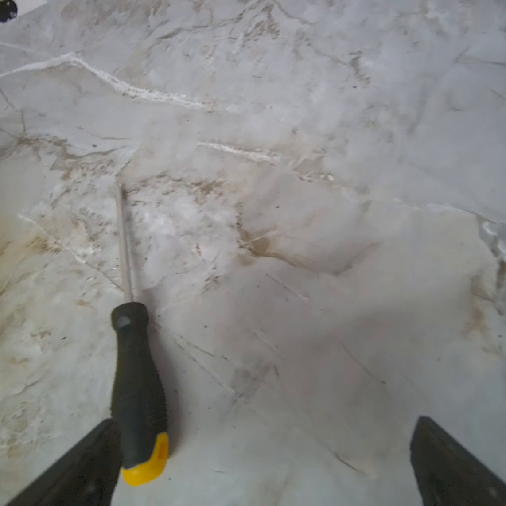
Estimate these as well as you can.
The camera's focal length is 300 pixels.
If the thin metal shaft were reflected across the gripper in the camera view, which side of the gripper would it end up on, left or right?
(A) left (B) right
(B) right
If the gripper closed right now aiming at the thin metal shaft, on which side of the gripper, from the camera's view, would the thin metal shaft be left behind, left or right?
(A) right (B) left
(B) left
